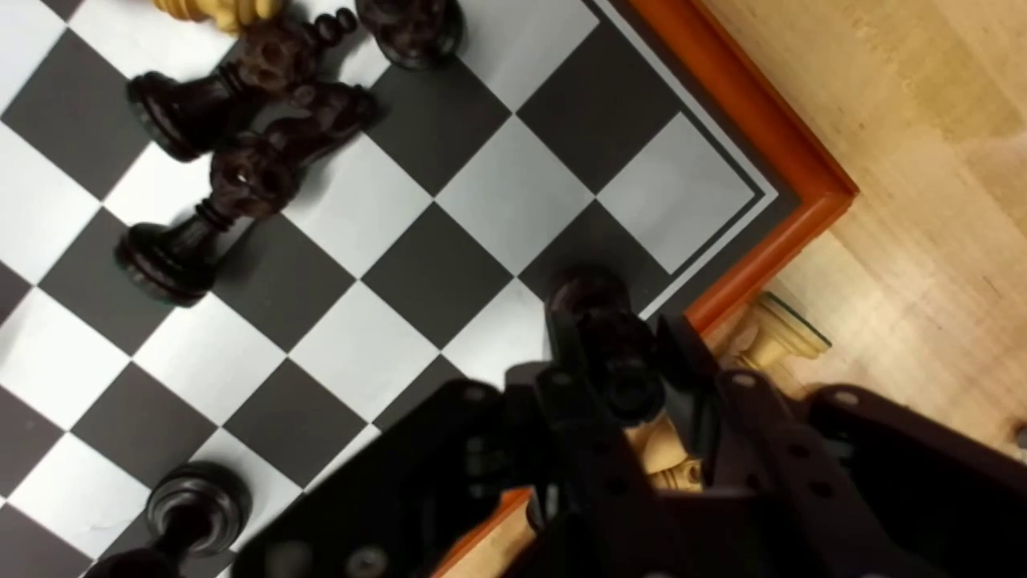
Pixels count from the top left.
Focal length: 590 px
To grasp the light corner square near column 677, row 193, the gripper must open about 40 mm.
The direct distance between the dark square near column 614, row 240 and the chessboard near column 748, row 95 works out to 66 mm.
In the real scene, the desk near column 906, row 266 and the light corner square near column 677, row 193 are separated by 108 mm, point to point.
